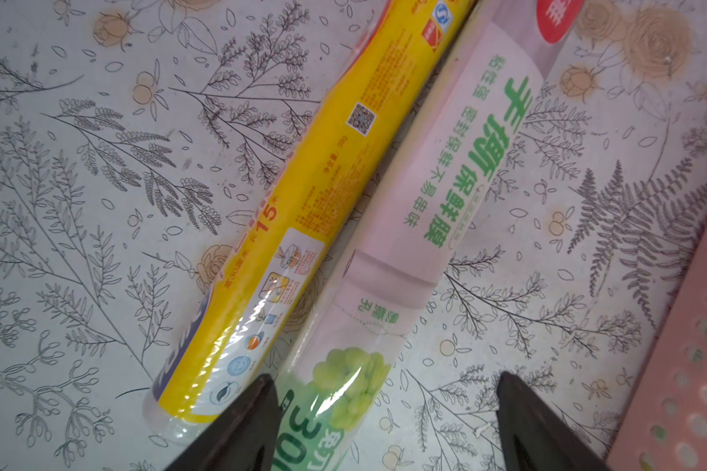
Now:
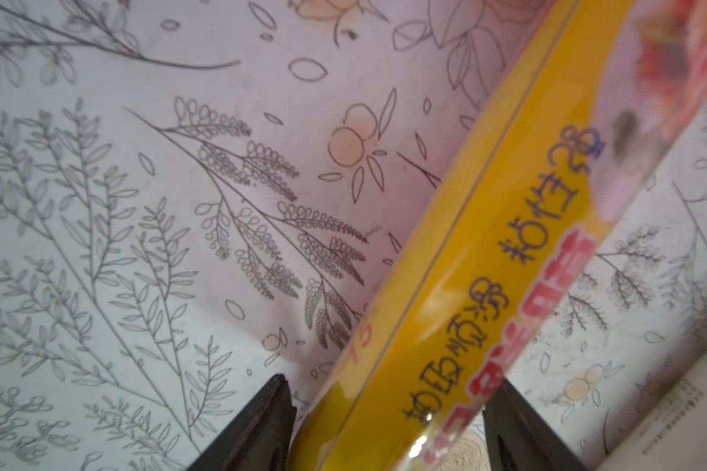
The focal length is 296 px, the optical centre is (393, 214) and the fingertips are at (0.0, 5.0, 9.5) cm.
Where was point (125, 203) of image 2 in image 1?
[44, 158]
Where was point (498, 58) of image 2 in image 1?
[202, 26]
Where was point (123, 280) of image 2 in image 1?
[48, 202]
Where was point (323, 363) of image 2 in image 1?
[170, 227]
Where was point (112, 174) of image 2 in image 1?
[37, 145]
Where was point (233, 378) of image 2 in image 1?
[116, 252]
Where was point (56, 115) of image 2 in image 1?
[13, 127]
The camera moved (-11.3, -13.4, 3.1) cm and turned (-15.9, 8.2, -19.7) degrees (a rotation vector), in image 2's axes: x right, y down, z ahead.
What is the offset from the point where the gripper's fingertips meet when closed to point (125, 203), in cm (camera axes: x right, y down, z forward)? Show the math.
Match in image 1: (44, 158)
Lens distortion: small
With the camera's turn undone = (44, 158) rotated by (15.9, -8.2, 19.7) degrees = (-90, -143)
Disparity in y = -143 - 203 = -346 px
Pixels from centre = -143 - 214 = -357 px
Depth = (focal length × move down - pixels from centre × move ahead) / disparity = (296 × (-13.4) - (-357) × 3.1) / (-346) = (-3966.4 - (-1106.7)) / (-346) = -2859.7 / (-346) = 8.3 cm
Right of the camera = (x - centre x) × depth / focal length = (125 - 393) × 8.3 / 296 = -7.5 cm
Down from the camera = (y - centre y) × depth / focal length = (203 - 214) × 8.3 / 296 = -0.3 cm
From the fingertips = (right, down, depth) - fingertips = (-7.5, -0.3, 8.3) - (0.0, 5.0, 9.5) = (-7.5, -5.3, -1.2) cm
Between the fingers? no
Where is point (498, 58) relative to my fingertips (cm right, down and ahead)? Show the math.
Match in image 1: (202, 26)
Lens distortion: small
With the camera's turn undone = (202, 26) rotated by (15.9, -8.2, 19.7) degrees = (188, -252)
Disparity in x = 188 - 498 = -310 px
Pixels from centre = 188 - 393 = -205 px
Depth = (focal length × move right - pixels from centre × move ahead) / disparity = (296 × (-11.3) - (-205) × 3.1) / (-310) = (-3344.8 - (-635.5)) / (-310) = -2709.3 / (-310) = 8.7 cm
Right of the camera ≈ 3.1 cm
Down from the camera ≈ -4.3 cm
From the fingertips = (right, down, depth) - fingertips = (3.1, -4.3, 8.7) - (0.0, 5.0, 9.5) = (3.1, -9.3, -0.8) cm
Between the fingers? no
